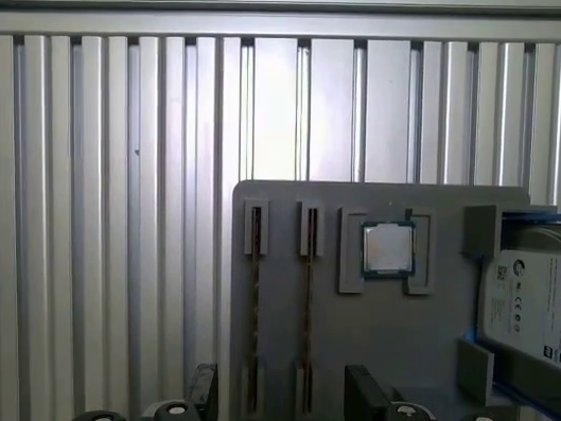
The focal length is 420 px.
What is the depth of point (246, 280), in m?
0.289
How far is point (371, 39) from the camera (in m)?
0.289
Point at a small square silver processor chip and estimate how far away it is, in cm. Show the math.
Pixel: (386, 241)
Opposite edges: (387, 223), (388, 276)
Size in the image = √((388 - 387)² + (276 - 223)²) = 53 px
True size ≈ 3.5 cm
Distance = focal length × true size / size in the image = 420 × 3.5 / 53 = 27.7 cm
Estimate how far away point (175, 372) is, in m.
0.299
